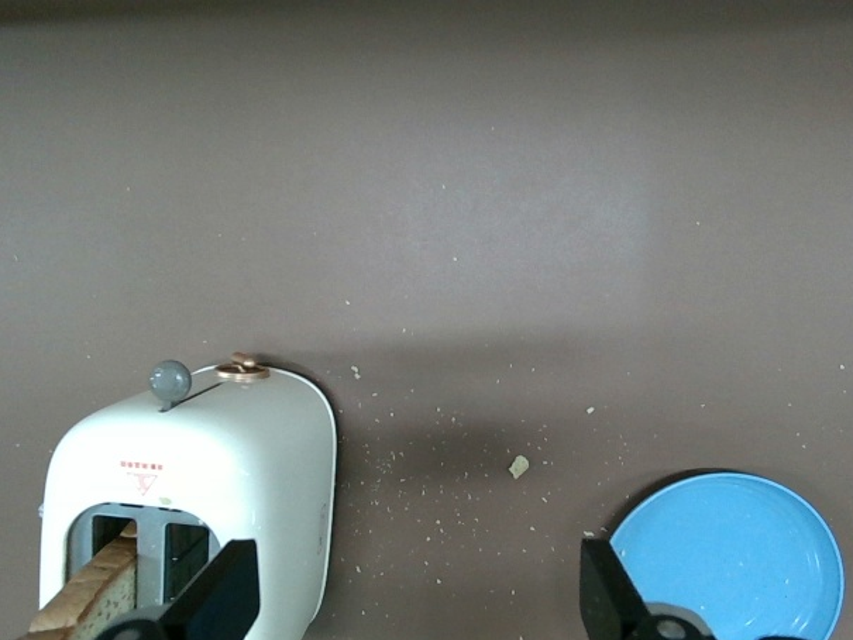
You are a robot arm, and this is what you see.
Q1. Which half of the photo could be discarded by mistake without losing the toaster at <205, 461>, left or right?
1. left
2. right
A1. 2

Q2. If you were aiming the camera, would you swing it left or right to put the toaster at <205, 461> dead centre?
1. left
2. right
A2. 1

